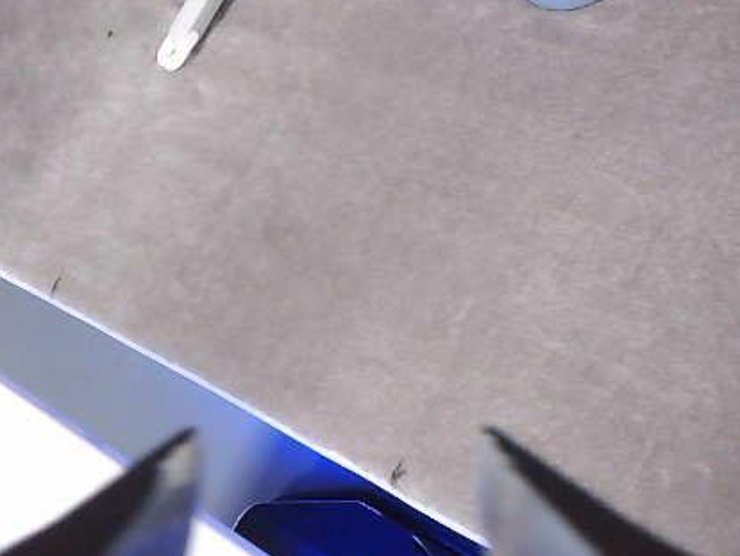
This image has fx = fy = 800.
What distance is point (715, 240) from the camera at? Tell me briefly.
It's about 31.9 centimeters away.
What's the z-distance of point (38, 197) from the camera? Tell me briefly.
Point (38, 197) sits about 44.9 centimeters away.
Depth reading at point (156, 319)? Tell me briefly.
Somewhere near 39.6 centimeters.
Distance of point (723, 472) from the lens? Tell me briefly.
It's roughly 29.1 centimeters from the lens.
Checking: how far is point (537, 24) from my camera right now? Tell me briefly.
It's about 37.9 centimeters away.
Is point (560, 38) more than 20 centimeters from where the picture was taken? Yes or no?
yes
